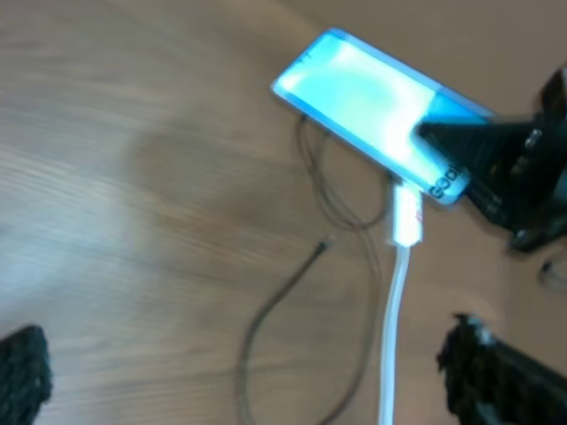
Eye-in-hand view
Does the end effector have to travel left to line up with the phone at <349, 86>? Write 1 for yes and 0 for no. 0
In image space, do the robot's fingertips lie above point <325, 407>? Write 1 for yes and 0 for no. 1
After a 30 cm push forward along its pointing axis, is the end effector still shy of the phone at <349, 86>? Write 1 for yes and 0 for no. 0
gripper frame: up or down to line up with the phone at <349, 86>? up
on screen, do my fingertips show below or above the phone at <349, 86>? below
